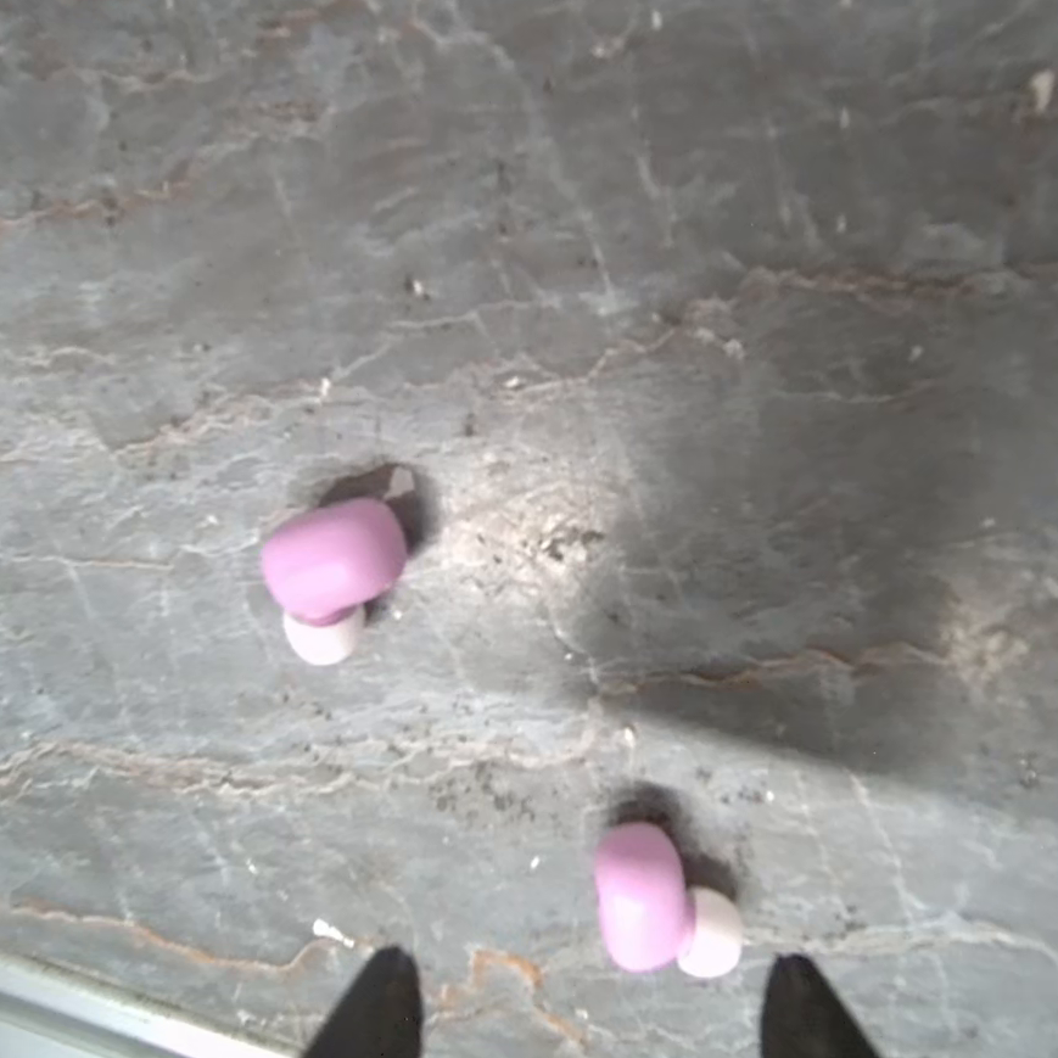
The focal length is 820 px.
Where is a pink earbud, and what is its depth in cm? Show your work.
Position in the image: (332, 560)
Edge pixels: (282, 604), (405, 553)
Size in pixels = √((405 − 282)² + (604 − 553)²) = 133 px
True size ≈ 1.9 cm
Distance = focal length × true size / size in pixels = 820 × 1.9 / 133 = 11.7 cm
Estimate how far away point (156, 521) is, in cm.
13.8
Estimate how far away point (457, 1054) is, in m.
0.16
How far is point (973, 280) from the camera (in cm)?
9.8
